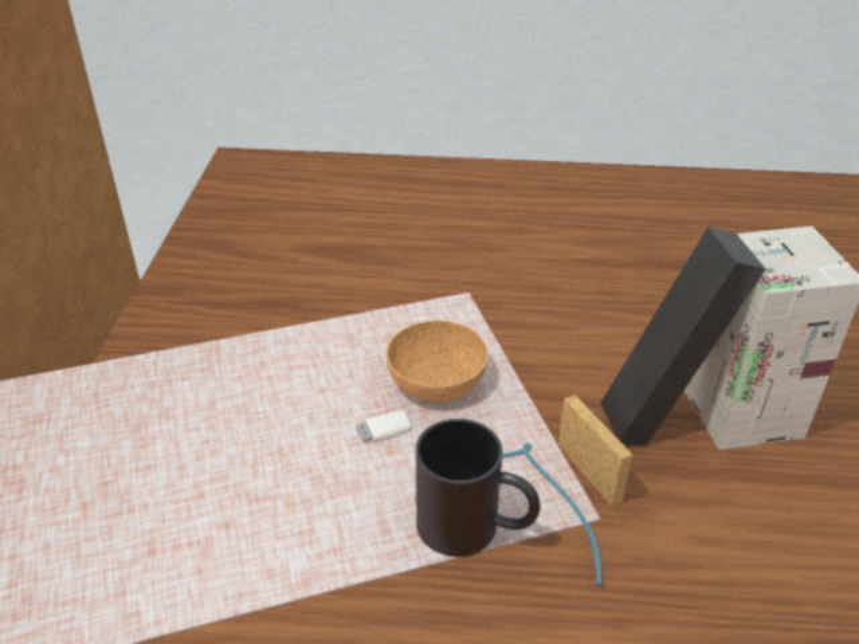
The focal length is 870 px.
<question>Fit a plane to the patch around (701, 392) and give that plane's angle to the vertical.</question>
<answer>0°</answer>
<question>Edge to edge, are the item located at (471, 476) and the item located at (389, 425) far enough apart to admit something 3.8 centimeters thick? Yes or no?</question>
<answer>yes</answer>
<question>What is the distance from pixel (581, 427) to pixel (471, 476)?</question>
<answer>11.1 centimeters</answer>
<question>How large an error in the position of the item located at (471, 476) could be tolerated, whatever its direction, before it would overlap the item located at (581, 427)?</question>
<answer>8.6 centimeters</answer>
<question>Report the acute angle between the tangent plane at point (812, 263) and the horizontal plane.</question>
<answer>0°</answer>
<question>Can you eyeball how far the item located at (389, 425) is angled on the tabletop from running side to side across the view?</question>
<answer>22°</answer>
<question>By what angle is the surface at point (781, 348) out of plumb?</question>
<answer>0°</answer>
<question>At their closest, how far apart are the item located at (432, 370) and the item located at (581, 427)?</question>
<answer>9.5 centimeters</answer>
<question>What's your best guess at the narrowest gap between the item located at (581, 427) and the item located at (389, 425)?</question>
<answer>14.5 centimeters</answer>
